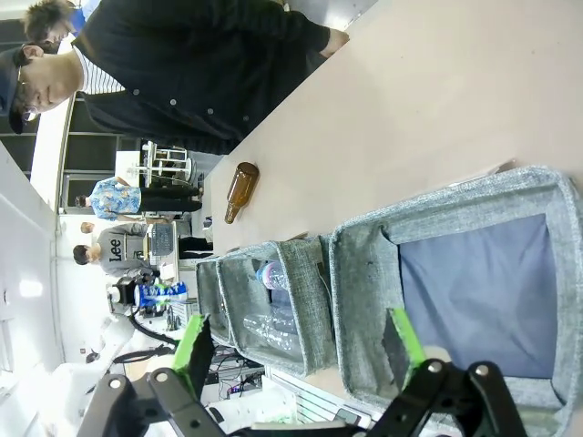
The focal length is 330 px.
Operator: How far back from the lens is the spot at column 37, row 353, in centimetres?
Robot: 330.5 centimetres
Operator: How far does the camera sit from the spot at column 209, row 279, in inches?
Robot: 40.0 inches
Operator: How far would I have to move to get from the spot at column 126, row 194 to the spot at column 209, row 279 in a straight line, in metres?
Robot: 3.485 metres
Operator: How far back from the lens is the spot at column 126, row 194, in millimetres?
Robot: 3888 millimetres
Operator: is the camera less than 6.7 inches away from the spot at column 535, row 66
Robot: no
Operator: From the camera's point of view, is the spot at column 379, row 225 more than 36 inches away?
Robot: no
